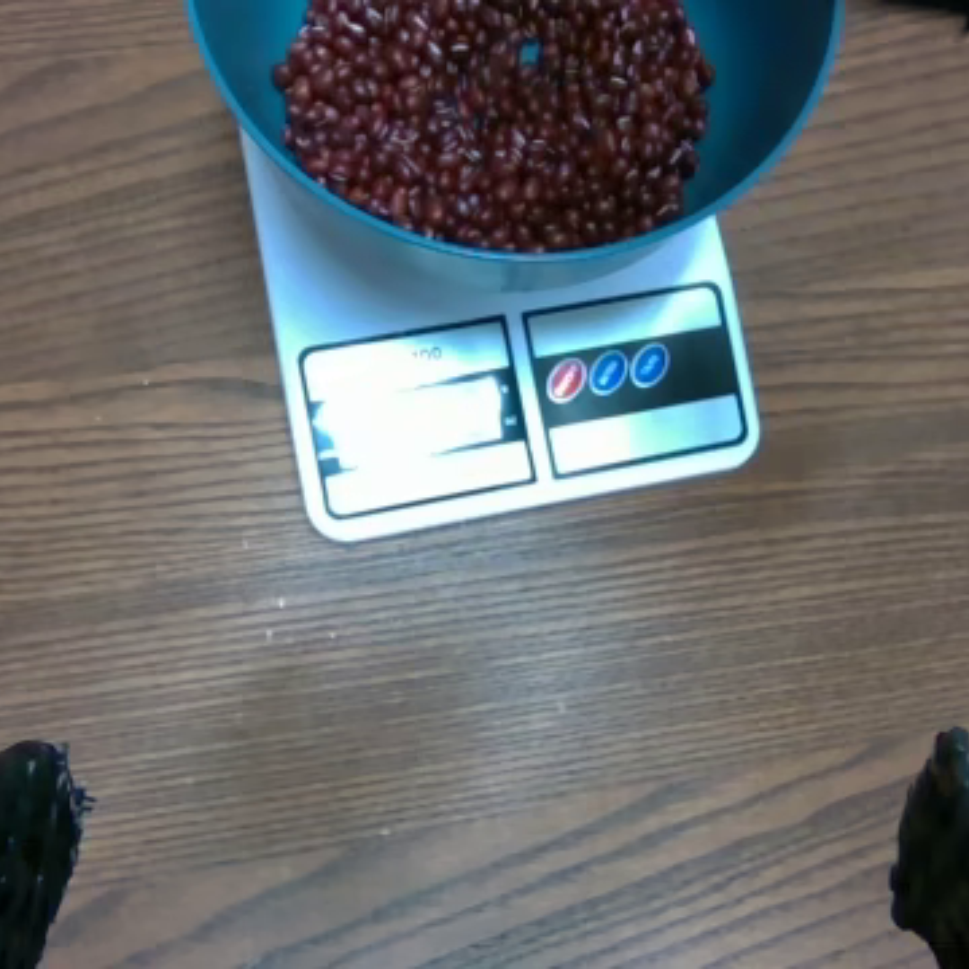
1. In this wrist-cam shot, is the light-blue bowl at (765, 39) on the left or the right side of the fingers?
right
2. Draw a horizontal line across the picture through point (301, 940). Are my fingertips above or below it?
above
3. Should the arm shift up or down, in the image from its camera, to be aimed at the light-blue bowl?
up
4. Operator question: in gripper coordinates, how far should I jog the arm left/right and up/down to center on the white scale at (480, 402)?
7 mm to the left, 29 mm down
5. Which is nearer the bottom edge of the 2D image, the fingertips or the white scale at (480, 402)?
the fingertips
